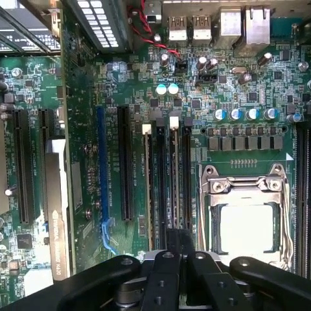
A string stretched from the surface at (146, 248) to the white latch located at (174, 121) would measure 108mm.
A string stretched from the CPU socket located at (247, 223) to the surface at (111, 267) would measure 139mm.
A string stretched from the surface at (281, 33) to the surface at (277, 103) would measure 53mm.
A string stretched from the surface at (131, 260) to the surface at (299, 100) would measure 183mm.
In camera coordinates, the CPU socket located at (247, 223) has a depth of 203mm.
